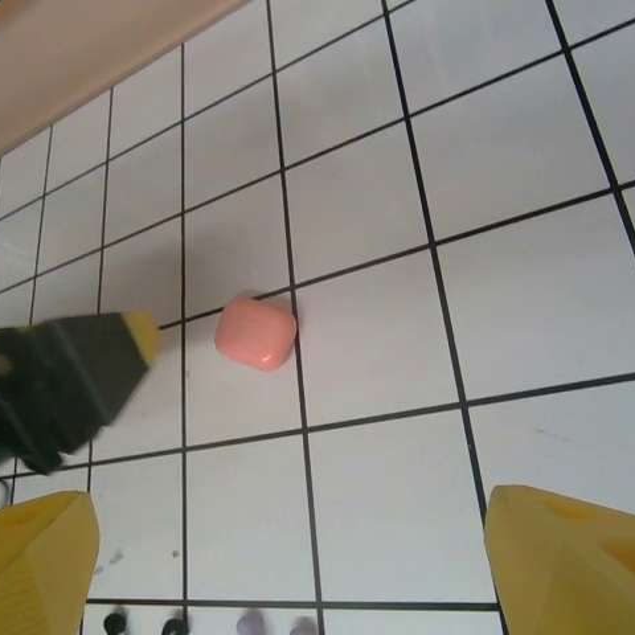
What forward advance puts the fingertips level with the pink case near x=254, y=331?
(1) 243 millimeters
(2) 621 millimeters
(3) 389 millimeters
(1) 243 millimeters

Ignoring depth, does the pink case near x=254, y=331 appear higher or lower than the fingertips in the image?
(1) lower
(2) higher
(2) higher

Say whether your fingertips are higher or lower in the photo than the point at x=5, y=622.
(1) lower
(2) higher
(2) higher

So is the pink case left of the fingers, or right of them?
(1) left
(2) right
(1) left

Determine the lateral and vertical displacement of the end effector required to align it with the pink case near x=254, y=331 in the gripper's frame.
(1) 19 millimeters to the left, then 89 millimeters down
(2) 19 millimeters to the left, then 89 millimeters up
(1) 19 millimeters to the left, then 89 millimeters down

